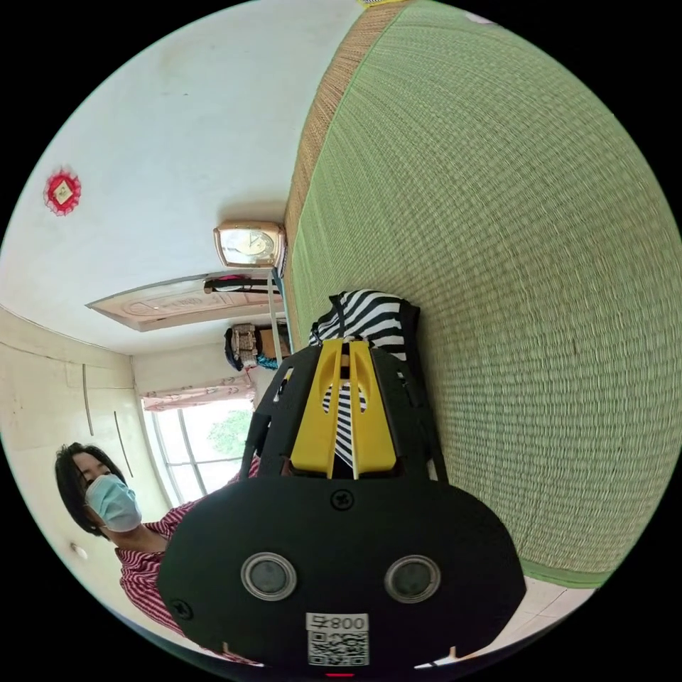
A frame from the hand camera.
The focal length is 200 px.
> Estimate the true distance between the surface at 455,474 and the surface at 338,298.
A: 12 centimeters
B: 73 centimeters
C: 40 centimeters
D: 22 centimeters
C
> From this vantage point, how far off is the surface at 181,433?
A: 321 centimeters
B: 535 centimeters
A
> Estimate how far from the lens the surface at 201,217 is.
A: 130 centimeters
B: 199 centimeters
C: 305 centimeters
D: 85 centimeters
D
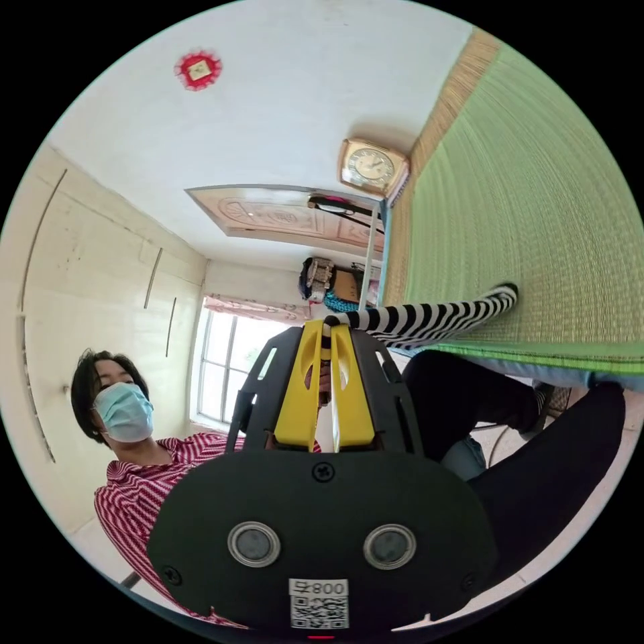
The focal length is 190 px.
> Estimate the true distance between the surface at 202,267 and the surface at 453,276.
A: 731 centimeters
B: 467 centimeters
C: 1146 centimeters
B
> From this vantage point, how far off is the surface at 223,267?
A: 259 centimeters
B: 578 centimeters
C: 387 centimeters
C
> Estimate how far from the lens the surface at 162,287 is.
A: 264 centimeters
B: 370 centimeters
A
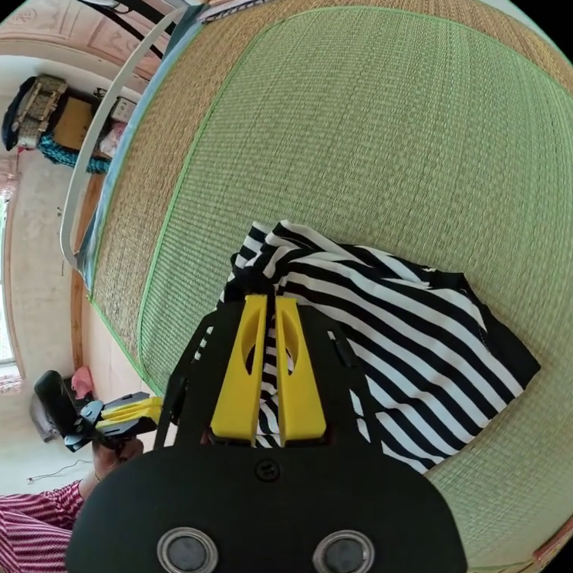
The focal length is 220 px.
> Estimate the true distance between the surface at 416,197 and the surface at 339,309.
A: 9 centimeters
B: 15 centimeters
B
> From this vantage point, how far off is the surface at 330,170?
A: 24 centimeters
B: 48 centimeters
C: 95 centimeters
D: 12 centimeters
A
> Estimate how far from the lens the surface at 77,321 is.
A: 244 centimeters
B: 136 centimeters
A
